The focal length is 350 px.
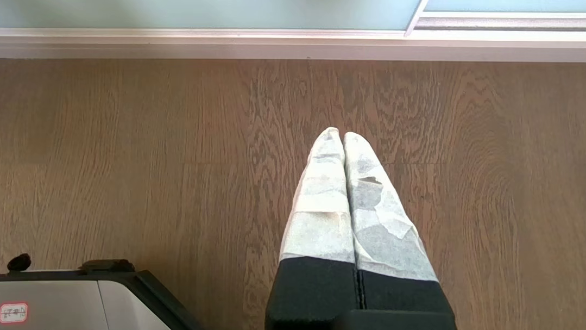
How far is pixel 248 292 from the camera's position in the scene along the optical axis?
655 millimetres

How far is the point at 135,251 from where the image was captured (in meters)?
0.676

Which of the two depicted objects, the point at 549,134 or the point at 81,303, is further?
the point at 549,134

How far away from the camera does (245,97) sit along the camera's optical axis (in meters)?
0.725

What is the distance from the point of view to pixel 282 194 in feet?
2.247

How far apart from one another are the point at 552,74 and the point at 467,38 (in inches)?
8.58

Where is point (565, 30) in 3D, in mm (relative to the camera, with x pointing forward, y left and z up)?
(638, -520, 256)

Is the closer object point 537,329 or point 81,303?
point 81,303

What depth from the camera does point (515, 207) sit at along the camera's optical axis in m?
0.660

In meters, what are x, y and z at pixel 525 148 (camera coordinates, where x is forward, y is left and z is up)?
(0.679, -0.466, 0.033)

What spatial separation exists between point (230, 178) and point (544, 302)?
64.0 centimetres

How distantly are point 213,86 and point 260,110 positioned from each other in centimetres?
11.0

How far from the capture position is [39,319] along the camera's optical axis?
413 mm

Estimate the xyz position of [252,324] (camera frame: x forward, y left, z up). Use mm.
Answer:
(644, 73, -290)

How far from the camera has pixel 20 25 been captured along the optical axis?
666mm

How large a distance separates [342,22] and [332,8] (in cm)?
4.0

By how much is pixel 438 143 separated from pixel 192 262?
528 mm

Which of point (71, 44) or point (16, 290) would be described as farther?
point (71, 44)

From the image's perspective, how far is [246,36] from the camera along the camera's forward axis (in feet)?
2.207

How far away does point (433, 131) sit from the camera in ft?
2.269

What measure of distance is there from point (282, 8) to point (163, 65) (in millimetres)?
300
